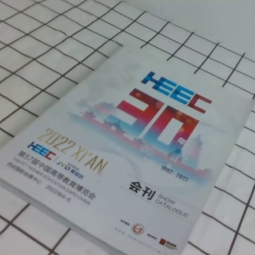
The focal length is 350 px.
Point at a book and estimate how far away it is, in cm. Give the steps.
Position in the image: (122, 145)
Edge pixels: (46, 110), (211, 190)
Apparent span = sqrt((211 - 46)**2 + (190 - 110)**2) = 183 px
Actual span ~ 21.1 cm
Distance from the camera = focal length * actual span / apparent span = 350 * 21.1 / 183 = 40.4 cm
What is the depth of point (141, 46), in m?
0.555
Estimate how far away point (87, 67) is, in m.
0.496
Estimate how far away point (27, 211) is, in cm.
33.6
